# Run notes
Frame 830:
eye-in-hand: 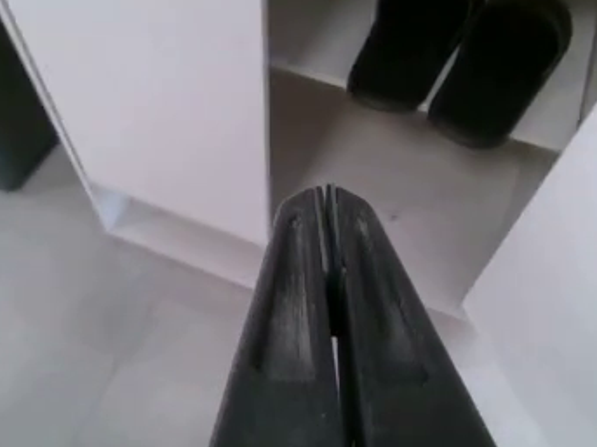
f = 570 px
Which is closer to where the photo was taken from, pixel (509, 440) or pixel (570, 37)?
pixel (570, 37)
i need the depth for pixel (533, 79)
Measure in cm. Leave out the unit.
54.4
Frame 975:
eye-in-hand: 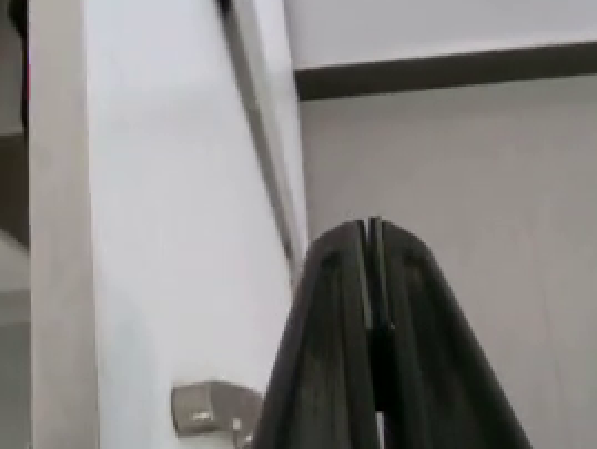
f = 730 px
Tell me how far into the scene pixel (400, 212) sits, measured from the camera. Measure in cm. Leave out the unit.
106.0
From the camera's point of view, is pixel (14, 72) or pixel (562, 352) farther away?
pixel (562, 352)
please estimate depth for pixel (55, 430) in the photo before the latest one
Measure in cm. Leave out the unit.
74.7
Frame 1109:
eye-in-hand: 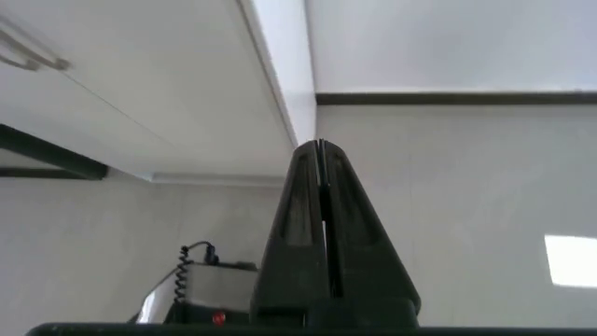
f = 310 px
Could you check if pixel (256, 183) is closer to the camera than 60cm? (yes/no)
no
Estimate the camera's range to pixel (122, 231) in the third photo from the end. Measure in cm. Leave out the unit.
90.9
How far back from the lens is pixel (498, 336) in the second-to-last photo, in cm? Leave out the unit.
100.2
